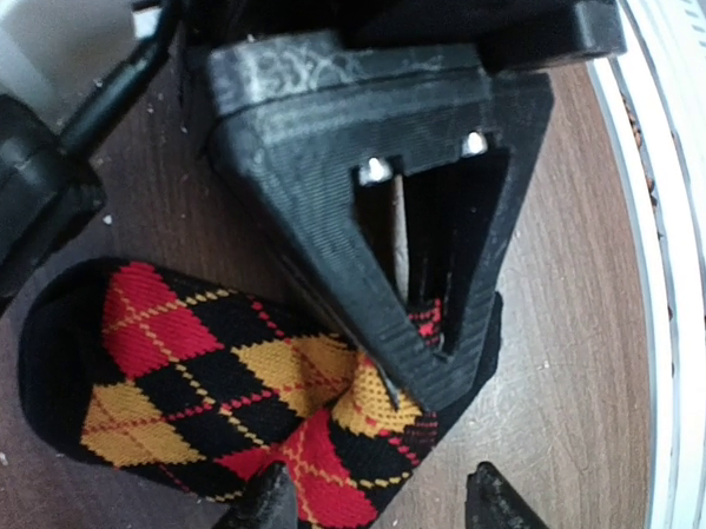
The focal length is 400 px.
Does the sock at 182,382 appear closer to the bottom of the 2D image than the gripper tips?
No
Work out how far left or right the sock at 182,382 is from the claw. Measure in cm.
Left by 6.2 cm
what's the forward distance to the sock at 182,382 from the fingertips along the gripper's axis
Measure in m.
Roughly 0.024 m
